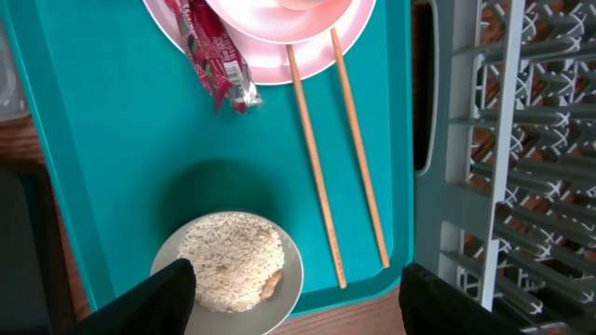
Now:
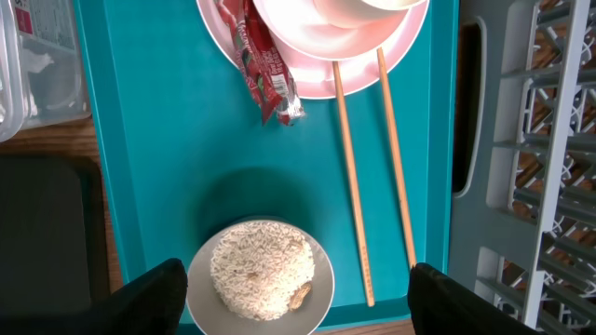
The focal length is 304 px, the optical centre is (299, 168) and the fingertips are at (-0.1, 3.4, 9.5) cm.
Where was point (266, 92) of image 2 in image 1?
[215, 79]
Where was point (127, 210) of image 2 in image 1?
[81, 213]
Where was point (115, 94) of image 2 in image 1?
[56, 90]
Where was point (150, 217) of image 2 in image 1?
[108, 218]
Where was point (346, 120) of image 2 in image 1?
[305, 105]
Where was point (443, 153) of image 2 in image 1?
[403, 132]
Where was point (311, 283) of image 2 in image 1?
[282, 271]
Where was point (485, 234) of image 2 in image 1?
[446, 209]
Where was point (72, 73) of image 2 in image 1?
[3, 69]
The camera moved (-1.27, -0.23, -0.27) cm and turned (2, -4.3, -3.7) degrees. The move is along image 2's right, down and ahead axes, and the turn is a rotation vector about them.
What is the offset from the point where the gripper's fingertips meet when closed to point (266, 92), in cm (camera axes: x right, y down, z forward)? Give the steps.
Same point in image 1: (215, 79)
Lens distortion: small
Corrected for the turn = (215, 79) rotated by (-2, 4.3, 3.7) degrees = (245, 87)
Shift in x = 245 - 266 = -21 px
Pixels from centre = 245 - 299 = -54 px
Depth = (focal length · move right - pixels from centre · move ahead) / shift = (304 · (-1.27) - (-54) · (-0.27)) / (-21) = (-386.08 - 14.58) / (-21) = -400.66 / (-21) = 19.1 cm
Right of the camera = (x - centre x) · depth / focal length = (266 - 299) · 19.1 / 304 = -2.1 cm
Down from the camera = (y - centre y) · depth / focal length = (92 - 168) · 19.1 / 304 = -4.8 cm
From the fingertips = (right, down, depth) - fingertips = (-2.1, -4.8, 19.1) - (-0.1, 3.4, 9.5) = (-2.0, -8.2, 9.6) cm
Is that point where the fingertips would close? no
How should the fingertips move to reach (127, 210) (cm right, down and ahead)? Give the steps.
Same point in image 1: (81, 213)
Lens distortion: small
Corrected for the turn = (81, 213) rotated by (-2, 4.3, 3.7) degrees = (110, 209)
Shift in x = 110 - 127 = -17 px
Pixels from centre = 110 - 299 = -189 px
Depth = (focal length · move right - pixels from centre · move ahead) / shift = (304 · (-1.27) - (-189) · (-0.27)) / (-17) = (-386.08 - 51.03) / (-17) = -437.11 / (-17) = 25.7 cm
Right of the camera ≈ -14.7 cm
Down from the camera ≈ 3.6 cm
From the fingertips = (right, down, depth) - fingertips = (-14.7, 3.6, 25.7) - (-0.1, 3.4, 9.5) = (-14.6, 0.2, 16.2) cm
Is that point where the fingertips would close? no
